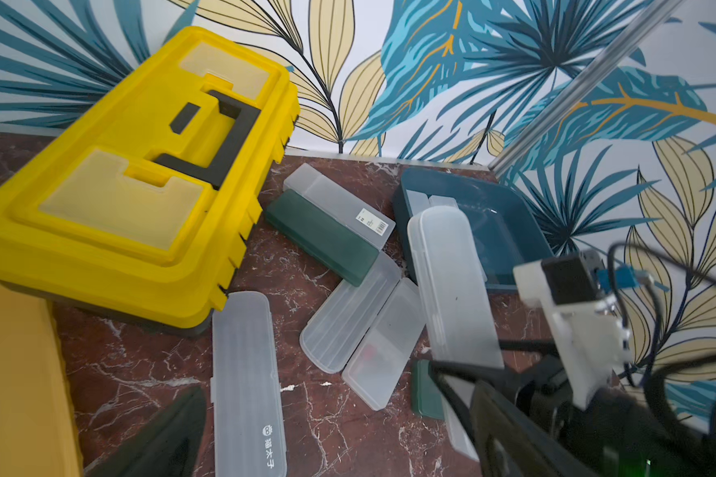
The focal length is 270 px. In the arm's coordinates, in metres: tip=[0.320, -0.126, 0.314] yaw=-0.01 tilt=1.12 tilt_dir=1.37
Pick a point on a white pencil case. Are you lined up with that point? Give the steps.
White pencil case: pixel (450, 283)
Going straight down, the gripper lands at: (245, 428)
Error right in the picture ~ 0.152 m
Error up in the picture ~ 0.106 m
Picture right, in the arm's axes = (cos(yaw), sin(yaw)) = (cos(-0.01), sin(-0.01)) = (1.000, -0.010)
Picture up, in the arm's axes = (-sin(yaw), cos(yaw)) = (0.010, 1.000)
Move = error right * picture right + error up * picture up = 0.152 * (1.000, -0.010) + 0.106 * (0.010, 1.000) = (0.153, 0.104) m
New position = tip + move = (0.320, -0.126) + (0.153, 0.104) = (0.473, -0.022) m
Length of the move = sqrt(0.153**2 + 0.104**2) = 0.185 m
Lined up (within 0.02 m)? 0.185 >= 0.02, so no
